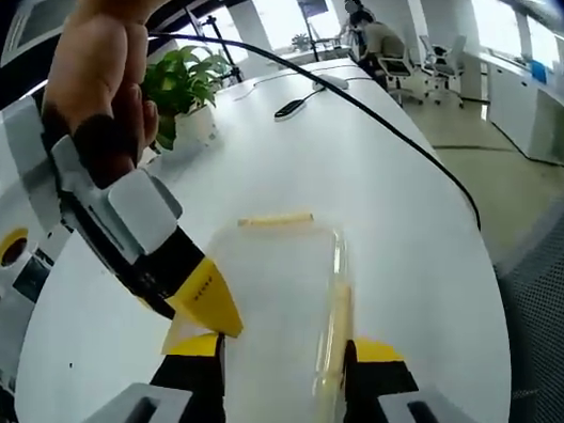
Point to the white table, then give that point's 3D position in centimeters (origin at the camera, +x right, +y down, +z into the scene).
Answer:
(408,249), at (12.7, 3.5, 19.9)

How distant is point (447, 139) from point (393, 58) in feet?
4.476

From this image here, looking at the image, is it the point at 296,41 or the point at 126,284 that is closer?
the point at 126,284

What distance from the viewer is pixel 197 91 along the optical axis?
47.8 cm

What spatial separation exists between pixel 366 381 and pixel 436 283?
149mm

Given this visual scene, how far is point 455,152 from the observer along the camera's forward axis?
147.7cm

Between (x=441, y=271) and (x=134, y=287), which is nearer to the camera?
(x=134, y=287)

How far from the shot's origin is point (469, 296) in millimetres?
140

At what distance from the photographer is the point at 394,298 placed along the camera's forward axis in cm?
17.0

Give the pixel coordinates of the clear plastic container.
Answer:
[276, 322]

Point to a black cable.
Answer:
(375, 114)

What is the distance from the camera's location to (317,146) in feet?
1.294

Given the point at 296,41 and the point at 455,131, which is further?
the point at 296,41

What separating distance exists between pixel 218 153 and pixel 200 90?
17.8 centimetres

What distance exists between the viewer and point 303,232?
10.13 inches

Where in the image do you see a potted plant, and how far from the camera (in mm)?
(186,82), 433 mm

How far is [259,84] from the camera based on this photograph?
1146 millimetres

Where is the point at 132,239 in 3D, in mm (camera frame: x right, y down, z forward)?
(-60, 10, 76)

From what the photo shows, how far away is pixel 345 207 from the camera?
0.266 meters

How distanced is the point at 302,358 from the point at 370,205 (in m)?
0.185

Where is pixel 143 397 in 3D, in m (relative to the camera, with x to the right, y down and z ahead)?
(-0.045, 0.056, 0.042)
